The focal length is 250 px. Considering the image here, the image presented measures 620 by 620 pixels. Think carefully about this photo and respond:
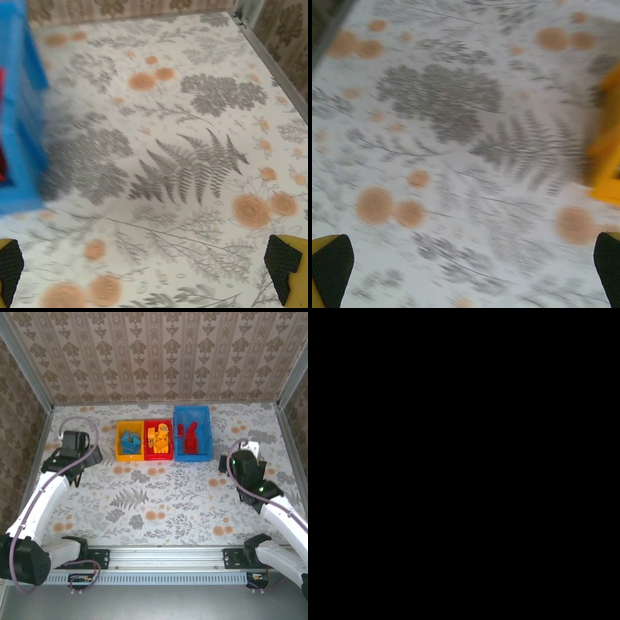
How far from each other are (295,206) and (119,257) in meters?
0.207

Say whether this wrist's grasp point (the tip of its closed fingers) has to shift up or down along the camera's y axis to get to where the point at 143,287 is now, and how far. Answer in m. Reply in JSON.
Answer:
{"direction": "down", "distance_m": 0.092}

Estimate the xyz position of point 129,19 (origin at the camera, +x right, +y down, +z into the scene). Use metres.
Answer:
(-0.050, -0.273, 0.501)

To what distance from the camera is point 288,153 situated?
1.094 ft

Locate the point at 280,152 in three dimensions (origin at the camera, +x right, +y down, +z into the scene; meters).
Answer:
(0.164, -0.002, 0.333)

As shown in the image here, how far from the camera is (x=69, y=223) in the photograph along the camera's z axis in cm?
26.4

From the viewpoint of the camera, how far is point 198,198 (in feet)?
0.954

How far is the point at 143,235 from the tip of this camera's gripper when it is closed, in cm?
17.8

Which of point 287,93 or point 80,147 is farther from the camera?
point 287,93

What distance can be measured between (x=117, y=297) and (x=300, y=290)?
0.195 m

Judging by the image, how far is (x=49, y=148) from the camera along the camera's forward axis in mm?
311

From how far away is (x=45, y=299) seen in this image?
0.225 meters

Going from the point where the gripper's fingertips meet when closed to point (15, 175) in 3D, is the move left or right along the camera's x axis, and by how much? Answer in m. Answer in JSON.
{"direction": "left", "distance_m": 0.113}

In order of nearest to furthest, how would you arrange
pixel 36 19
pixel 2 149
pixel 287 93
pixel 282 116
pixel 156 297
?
pixel 156 297 < pixel 2 149 < pixel 282 116 < pixel 287 93 < pixel 36 19

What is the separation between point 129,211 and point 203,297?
111 millimetres

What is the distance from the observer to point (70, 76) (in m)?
0.383

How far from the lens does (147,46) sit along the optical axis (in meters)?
0.433

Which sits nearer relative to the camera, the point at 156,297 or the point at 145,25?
the point at 156,297

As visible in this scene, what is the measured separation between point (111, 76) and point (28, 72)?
5.25 inches

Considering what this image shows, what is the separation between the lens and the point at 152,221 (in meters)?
0.272

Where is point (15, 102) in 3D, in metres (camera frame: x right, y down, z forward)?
(-0.118, -0.044, 0.205)

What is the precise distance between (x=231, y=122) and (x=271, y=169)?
0.270 feet

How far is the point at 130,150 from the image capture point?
0.318 metres

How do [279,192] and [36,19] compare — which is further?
[36,19]

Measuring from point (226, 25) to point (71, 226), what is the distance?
0.451 meters

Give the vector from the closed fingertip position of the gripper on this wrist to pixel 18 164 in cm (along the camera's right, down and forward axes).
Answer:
(-10.7, -2.7, 10.6)

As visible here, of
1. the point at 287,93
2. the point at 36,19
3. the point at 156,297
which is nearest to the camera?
the point at 156,297
